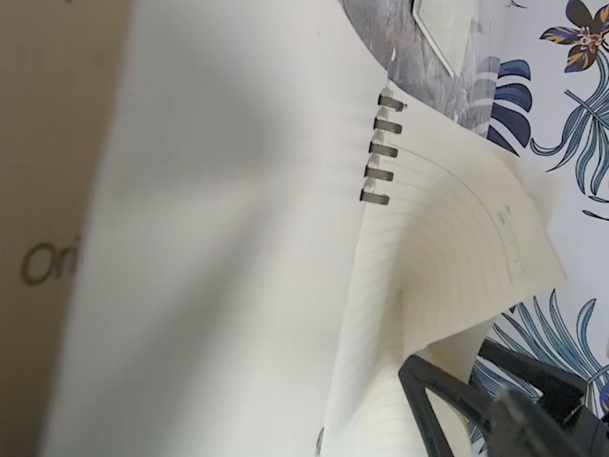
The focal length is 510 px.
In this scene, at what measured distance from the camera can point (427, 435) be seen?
28.6cm

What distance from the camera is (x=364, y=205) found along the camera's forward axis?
0.228 m

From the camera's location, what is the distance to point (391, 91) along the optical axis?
0.216 m

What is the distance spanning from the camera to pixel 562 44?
2.363 feet

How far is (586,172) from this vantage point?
708 mm

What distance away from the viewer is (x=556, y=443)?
82mm

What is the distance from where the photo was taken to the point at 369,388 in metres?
0.284

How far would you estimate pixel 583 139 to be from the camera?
0.709 meters

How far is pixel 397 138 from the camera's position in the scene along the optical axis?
224mm
